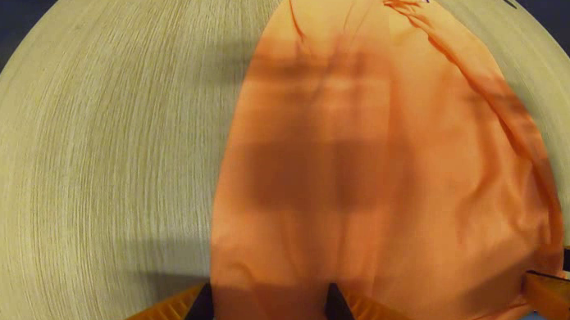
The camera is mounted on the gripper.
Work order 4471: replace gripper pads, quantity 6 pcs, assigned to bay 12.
Camera-to-wooden table near (91, 154) range?
About 0.163 metres.

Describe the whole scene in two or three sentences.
An orange piece of fabric with some wrinkles and folds lies on a pale, wood-grained surface. The fabric covers much of the right side, while the left side of the surface is bare. Parts of a gripper, dark and orange-yellow, show at the bottom edge.

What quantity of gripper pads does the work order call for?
6 pcs

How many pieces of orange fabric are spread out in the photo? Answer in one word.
One

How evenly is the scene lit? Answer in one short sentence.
It is lit unevenly, with soft dark shadows falling across the middle and lower parts of the view.

